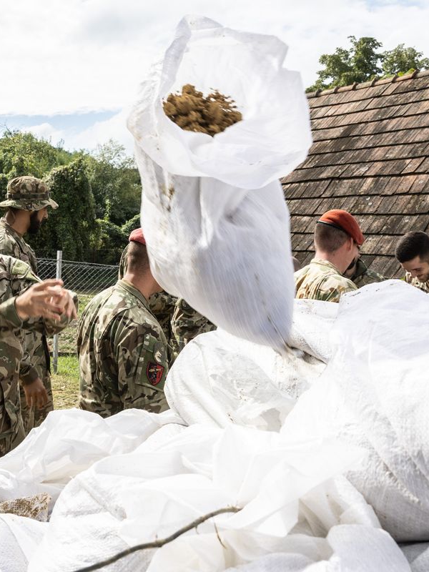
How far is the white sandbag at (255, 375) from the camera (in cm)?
152.8
